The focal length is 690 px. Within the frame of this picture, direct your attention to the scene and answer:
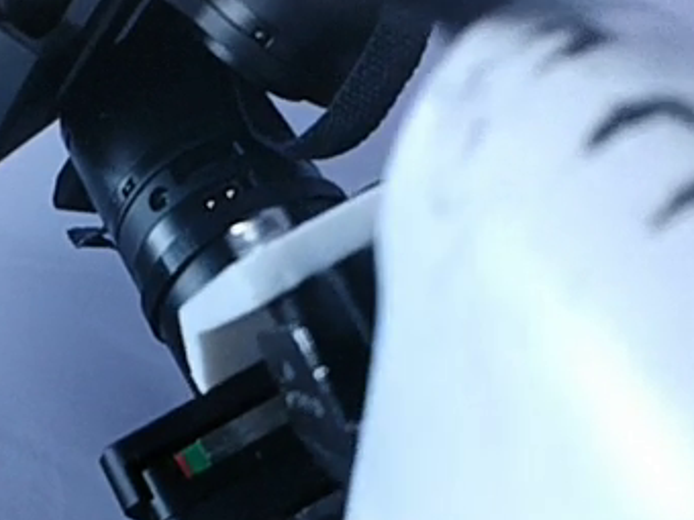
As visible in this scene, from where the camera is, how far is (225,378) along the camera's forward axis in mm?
122

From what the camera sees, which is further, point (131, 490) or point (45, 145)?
point (45, 145)

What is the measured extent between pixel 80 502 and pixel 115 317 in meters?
0.182

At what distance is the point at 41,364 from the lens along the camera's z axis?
1.656 ft

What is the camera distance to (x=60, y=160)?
468mm

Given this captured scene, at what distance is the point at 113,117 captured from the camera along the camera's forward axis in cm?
16.8

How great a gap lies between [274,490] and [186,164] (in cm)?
7.9

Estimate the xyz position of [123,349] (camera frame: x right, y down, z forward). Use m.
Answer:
(-0.174, 0.069, 0.518)

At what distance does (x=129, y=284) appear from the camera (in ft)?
1.657

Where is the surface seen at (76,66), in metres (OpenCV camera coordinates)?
(-0.066, -0.050, 0.160)

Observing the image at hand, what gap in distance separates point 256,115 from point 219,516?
9.6 cm

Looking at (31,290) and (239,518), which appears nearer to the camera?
(239,518)

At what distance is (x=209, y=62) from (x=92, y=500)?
497mm

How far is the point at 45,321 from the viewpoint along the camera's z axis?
496mm

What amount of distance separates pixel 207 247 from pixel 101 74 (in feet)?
0.209

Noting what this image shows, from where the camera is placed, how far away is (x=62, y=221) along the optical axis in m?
0.480

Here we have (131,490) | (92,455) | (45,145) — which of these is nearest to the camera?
(131,490)

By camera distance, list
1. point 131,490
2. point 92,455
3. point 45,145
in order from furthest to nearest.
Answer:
point 92,455, point 45,145, point 131,490

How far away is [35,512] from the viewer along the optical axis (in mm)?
542

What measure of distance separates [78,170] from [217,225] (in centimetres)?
5.6

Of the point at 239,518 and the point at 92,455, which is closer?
the point at 239,518

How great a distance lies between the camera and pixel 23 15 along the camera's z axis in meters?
0.142

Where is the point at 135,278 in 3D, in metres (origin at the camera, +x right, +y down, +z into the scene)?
(-0.051, 0.004, 0.163)
